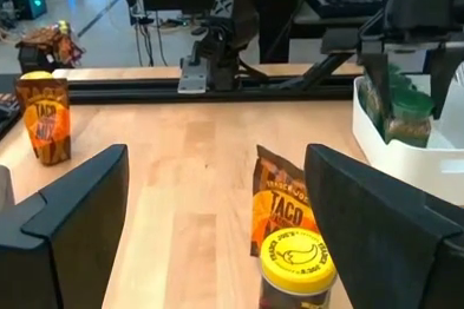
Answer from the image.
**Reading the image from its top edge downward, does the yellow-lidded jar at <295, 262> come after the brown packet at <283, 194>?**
Yes

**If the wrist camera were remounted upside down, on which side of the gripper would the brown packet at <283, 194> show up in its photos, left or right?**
Left

